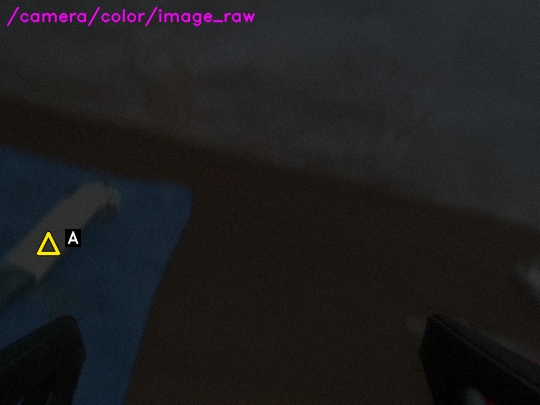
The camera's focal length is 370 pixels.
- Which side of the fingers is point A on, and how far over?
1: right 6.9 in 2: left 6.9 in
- 2
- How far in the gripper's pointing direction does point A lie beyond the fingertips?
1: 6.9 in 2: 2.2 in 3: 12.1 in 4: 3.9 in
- 1
